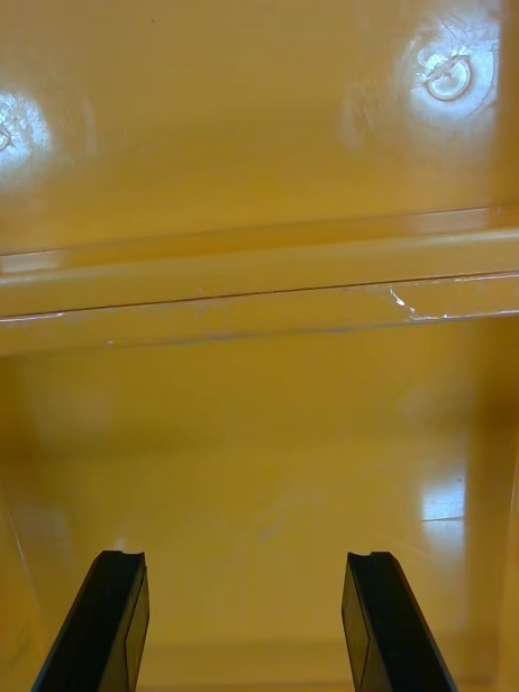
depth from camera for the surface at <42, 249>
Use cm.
21.8
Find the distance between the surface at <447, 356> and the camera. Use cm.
23.2
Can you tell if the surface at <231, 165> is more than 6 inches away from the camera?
yes
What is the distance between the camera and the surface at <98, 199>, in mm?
210
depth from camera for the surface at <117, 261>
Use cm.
16.1
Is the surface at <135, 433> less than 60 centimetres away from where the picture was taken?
yes
